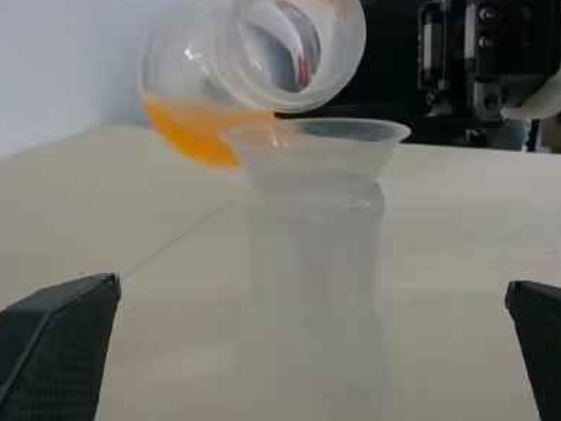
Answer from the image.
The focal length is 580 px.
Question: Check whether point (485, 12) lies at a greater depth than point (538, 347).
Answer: Yes.

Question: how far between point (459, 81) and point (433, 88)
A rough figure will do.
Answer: I'd say 1 cm.

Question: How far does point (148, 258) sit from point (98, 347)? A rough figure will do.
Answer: Somewhere around 36 cm.

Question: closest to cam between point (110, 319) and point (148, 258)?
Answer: The closer one is point (110, 319).

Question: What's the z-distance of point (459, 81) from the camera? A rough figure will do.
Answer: I'd estimate 20 cm.

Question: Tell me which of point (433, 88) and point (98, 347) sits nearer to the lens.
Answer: The nearer one is point (98, 347).

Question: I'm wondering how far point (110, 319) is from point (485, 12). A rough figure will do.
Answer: I get 16 cm.

